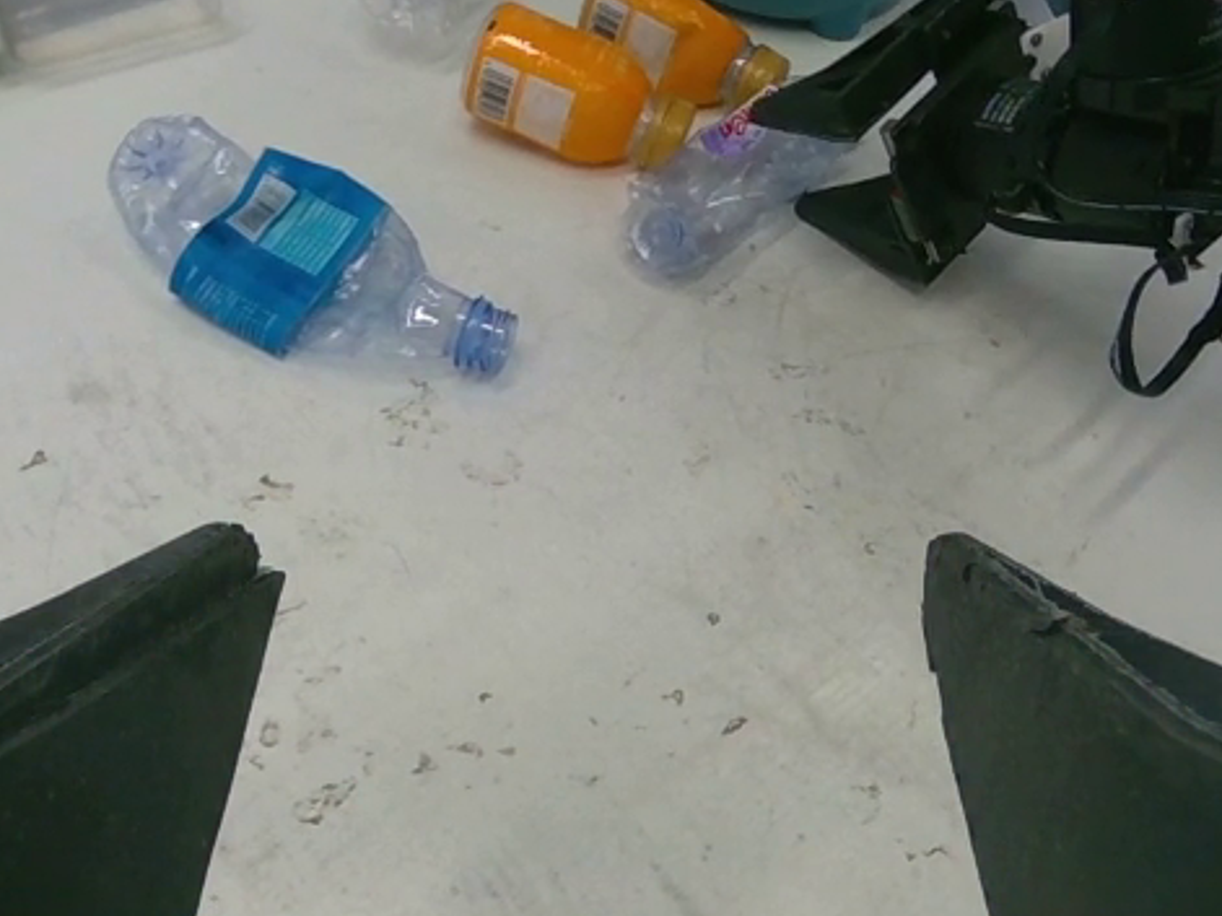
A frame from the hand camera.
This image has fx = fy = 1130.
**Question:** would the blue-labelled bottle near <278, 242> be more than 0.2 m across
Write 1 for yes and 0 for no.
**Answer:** 0

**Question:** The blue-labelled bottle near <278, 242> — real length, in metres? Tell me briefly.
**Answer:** Best guess, 0.208 m.

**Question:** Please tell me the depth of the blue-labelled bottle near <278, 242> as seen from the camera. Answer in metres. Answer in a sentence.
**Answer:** That's 0.511 m.

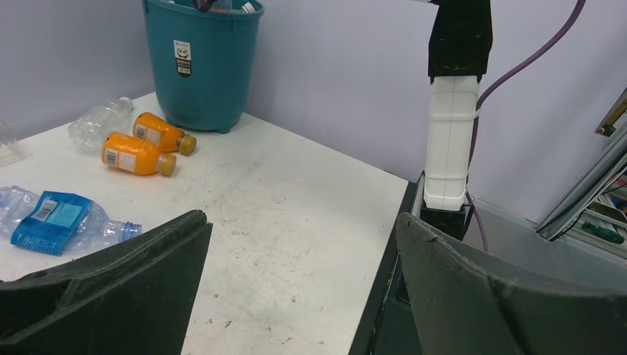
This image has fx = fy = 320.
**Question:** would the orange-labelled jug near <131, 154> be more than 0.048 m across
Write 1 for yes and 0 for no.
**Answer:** 1

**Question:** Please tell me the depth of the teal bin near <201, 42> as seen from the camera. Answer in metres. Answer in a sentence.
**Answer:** That's 0.592 m.

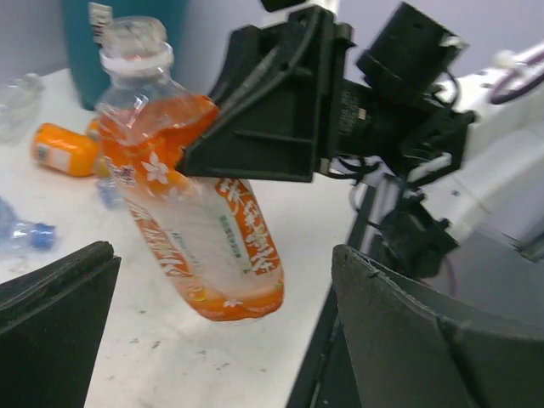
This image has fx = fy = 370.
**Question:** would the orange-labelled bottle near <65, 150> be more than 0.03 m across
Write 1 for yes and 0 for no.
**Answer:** 1

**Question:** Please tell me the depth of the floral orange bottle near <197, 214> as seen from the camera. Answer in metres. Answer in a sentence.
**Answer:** That's 0.197 m.

